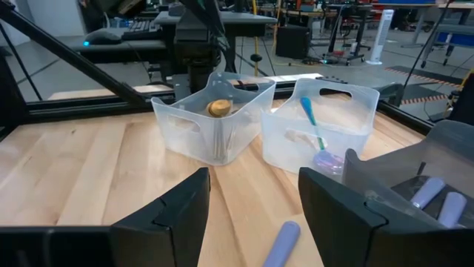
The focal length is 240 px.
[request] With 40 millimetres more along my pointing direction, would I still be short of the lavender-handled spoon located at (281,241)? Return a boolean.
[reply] True
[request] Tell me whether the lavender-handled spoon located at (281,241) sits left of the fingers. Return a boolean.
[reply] False
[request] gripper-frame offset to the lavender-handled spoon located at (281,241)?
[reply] Right: 35 millimetres, then down: 126 millimetres, then forward: 88 millimetres
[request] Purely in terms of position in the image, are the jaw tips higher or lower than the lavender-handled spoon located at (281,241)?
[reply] Higher
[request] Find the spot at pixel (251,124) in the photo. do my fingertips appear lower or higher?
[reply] Lower
